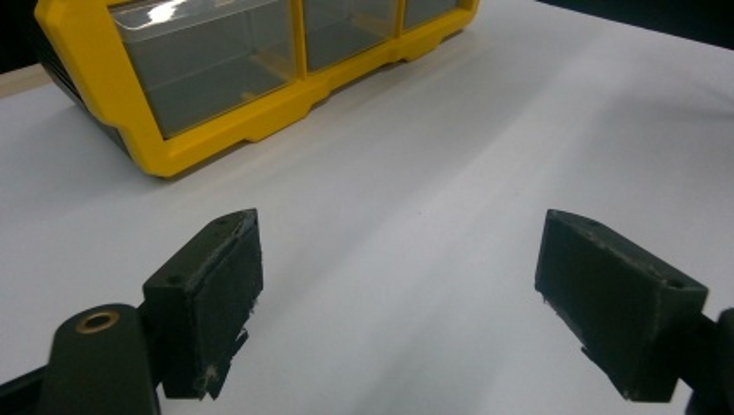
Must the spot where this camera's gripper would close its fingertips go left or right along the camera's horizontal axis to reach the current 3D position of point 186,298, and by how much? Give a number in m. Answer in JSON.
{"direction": "left", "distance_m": 0.039}

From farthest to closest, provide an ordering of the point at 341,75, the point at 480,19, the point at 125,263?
the point at 480,19, the point at 341,75, the point at 125,263

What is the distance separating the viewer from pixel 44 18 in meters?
0.164

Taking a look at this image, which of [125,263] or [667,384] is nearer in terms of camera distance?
[667,384]

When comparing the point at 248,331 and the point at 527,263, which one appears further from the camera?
the point at 527,263

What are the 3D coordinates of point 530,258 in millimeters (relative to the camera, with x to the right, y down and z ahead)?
(100, 31, 230)

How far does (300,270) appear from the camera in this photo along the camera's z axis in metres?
0.215

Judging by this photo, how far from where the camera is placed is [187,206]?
0.242 metres

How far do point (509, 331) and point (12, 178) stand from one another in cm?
32.7

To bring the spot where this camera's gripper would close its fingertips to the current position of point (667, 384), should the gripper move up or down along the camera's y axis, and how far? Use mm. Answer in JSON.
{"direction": "down", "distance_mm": 22}

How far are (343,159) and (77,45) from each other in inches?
6.46

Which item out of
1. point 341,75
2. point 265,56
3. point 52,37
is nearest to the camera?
point 52,37

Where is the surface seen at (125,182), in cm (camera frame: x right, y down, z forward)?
(-16.4, -1.7, 25.3)

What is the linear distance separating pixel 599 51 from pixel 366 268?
0.409m

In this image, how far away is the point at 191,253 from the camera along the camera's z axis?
2.84 inches

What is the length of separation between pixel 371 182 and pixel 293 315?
110mm

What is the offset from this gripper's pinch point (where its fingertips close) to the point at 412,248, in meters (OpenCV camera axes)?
(0.018, 0.017, 0.117)

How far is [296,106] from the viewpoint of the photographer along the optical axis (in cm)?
29.8

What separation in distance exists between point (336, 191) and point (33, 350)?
17.8 centimetres

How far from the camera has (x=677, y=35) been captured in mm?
483

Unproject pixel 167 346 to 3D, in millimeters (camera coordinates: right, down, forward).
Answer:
(-34, 24, 64)

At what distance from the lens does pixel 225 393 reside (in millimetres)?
169

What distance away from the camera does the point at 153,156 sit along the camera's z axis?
0.758ft

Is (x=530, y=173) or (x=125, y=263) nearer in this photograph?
(x=125, y=263)

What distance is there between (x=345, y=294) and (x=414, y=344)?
0.045m

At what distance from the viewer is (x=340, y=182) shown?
265mm

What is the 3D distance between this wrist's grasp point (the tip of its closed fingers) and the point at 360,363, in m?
0.098
